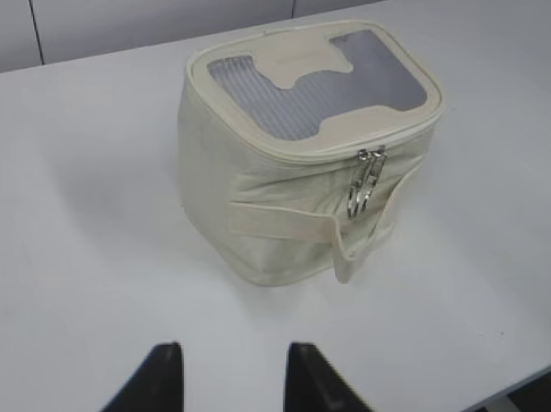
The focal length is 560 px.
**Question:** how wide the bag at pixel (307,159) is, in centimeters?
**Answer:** 19.6 centimeters

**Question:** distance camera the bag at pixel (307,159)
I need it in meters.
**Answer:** 0.362 meters

